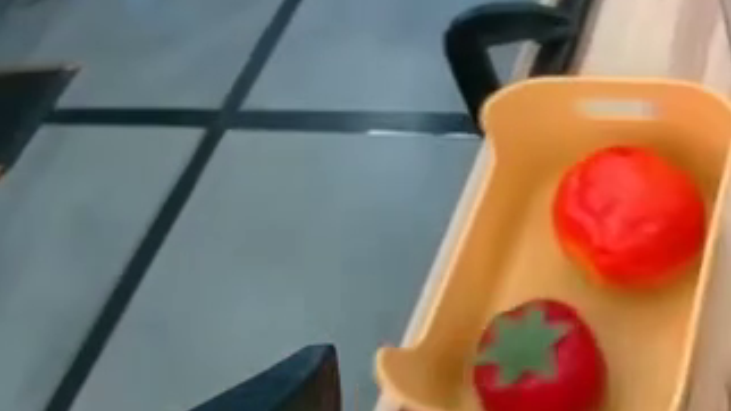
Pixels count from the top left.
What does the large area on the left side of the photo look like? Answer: It is a flat grey surface divided into panels by dark lines.
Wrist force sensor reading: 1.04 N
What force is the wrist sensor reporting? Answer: 1.04 N
Is the distance from the camera to the orange-yellow basket at x=446, y=298 greater than the distance to the red tomato at x=539, y=366? Answer: Yes.
Which lies at a shorter distance from the camera: the point at x=353, y=271 or the point at x=568, y=357? Reply in plain English. Answer: Of the two, the point at x=353, y=271 and the point at x=568, y=357, the one nearest the camera is the point at x=568, y=357.
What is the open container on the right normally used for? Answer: Holding or carrying small items
Say the depth of the point at x=223, y=241. Reply in plain English. Answer: From the viewpoint of this photo, the point at x=223, y=241 is 1.86 m away.
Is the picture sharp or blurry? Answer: The picture is rather blurry, with soft edges on the objects.
